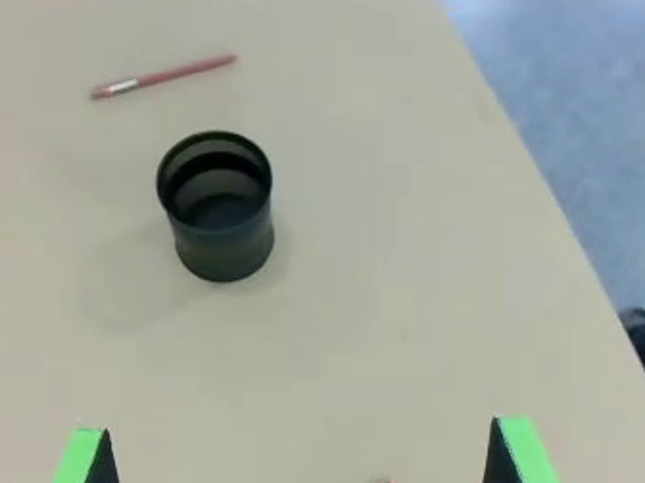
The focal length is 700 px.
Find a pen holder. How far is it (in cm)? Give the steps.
Position in the image: (215, 177)
Opposite edges: (212, 131), (217, 280)
Span in the image = sqrt((217 - 212)^2 + (280 - 131)^2) = 149 px
True span: about 11.6 cm
Distance from the camera = focal length * true span / span in the image = 700 * 11.6 / 149 = 54.5 cm
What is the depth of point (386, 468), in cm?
50.1
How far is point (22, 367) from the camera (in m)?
0.526
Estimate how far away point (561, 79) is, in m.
1.814
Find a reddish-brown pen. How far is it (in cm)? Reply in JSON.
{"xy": [133, 83], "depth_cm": 63.4}
